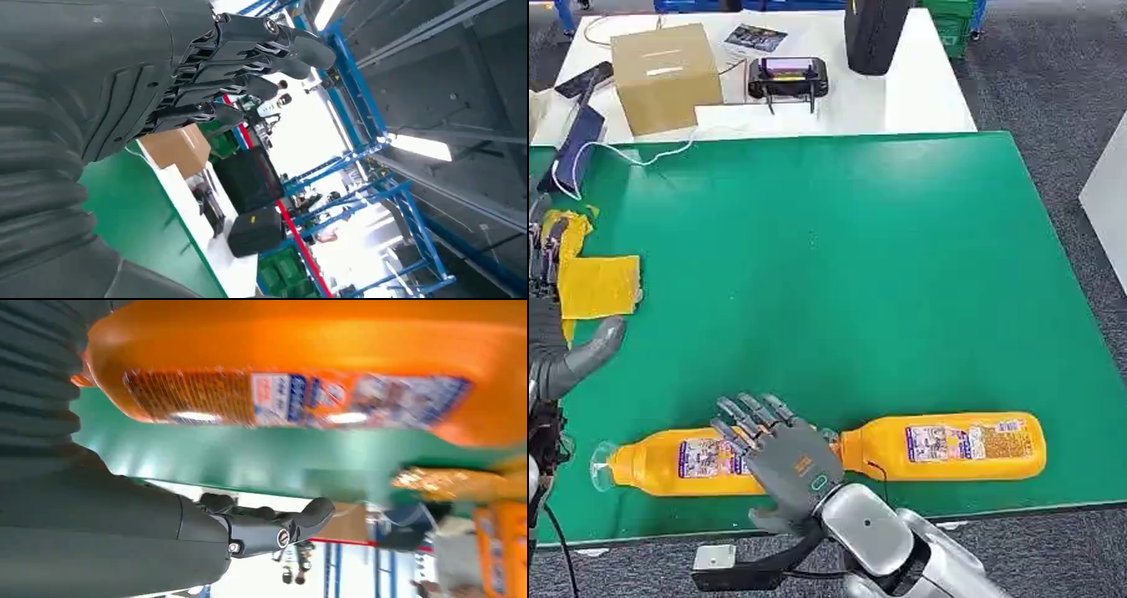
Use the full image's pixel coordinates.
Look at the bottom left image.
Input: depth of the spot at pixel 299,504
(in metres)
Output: ~0.896 m
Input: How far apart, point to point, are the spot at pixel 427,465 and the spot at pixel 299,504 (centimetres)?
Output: ~54.6 cm
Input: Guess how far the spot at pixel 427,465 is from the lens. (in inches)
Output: ~15.3 in
